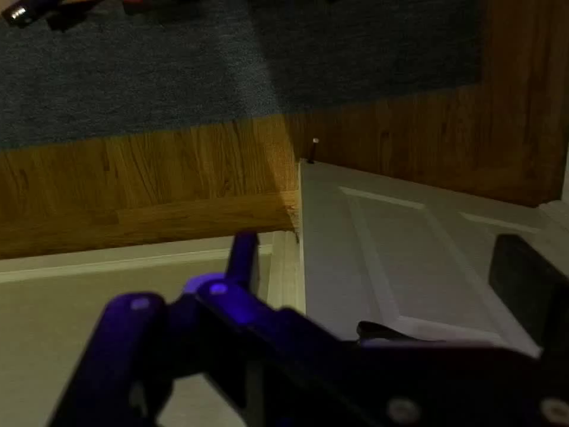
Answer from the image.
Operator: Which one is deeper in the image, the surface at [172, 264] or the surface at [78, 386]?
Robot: the surface at [172, 264]
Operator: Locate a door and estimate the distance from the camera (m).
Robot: [419, 255], 0.88 metres
